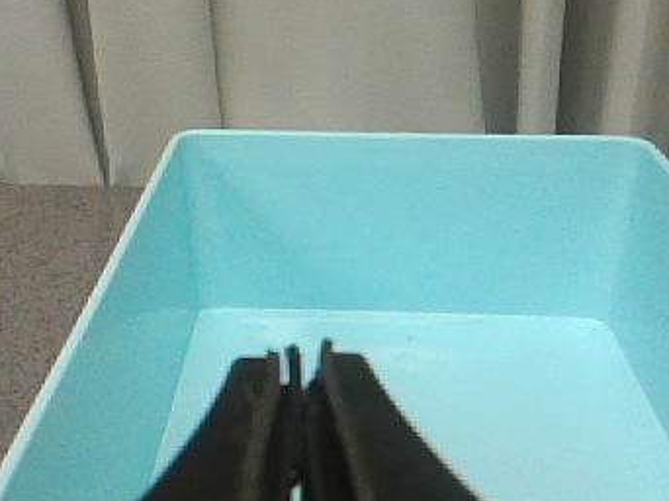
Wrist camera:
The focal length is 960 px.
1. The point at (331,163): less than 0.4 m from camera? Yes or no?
No.
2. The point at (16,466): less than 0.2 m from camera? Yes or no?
No.
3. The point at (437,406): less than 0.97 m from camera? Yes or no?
Yes.
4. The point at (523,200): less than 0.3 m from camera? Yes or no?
No.
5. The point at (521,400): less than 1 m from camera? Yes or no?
Yes.
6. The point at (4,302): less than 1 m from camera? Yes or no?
Yes.
